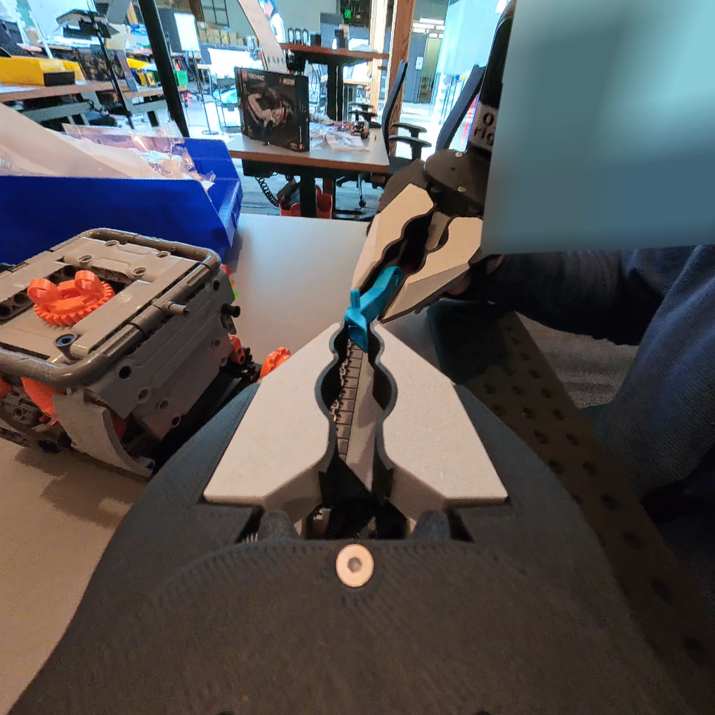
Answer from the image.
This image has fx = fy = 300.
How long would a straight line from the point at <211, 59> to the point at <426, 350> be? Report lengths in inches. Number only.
237.3
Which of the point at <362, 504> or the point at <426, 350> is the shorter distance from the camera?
point at <362, 504>
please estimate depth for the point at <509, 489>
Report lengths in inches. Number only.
2.5
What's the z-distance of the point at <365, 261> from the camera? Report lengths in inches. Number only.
7.0
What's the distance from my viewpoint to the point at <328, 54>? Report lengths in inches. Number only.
76.3
